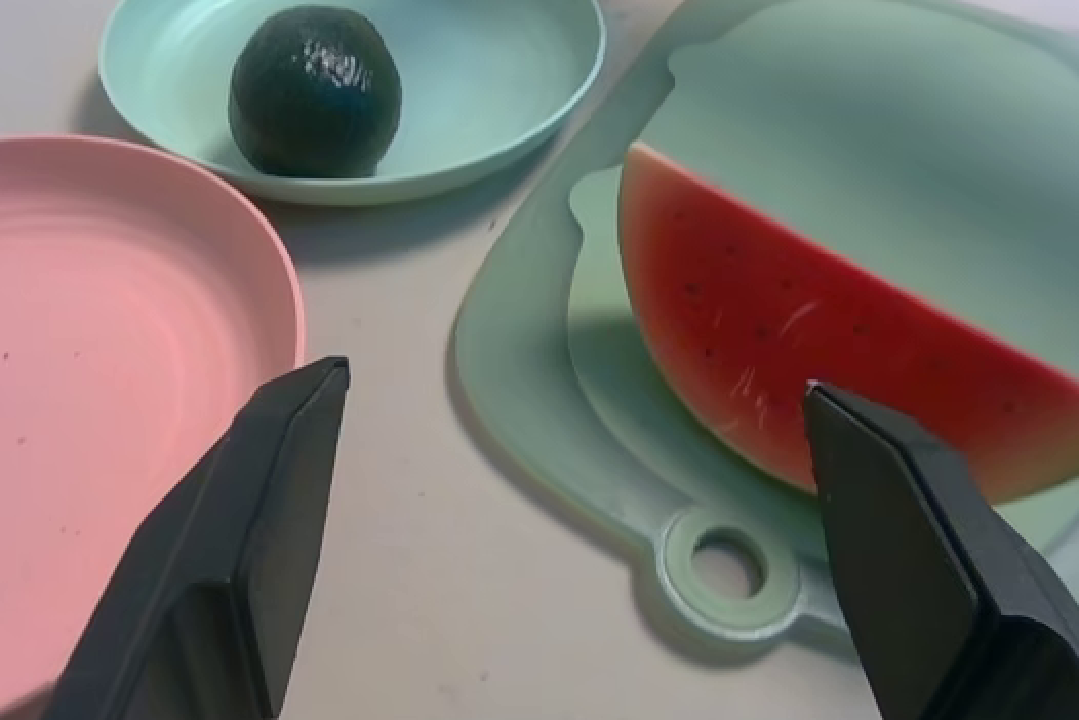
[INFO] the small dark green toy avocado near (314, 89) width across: 56 mm.
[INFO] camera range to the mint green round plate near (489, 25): 353 mm.
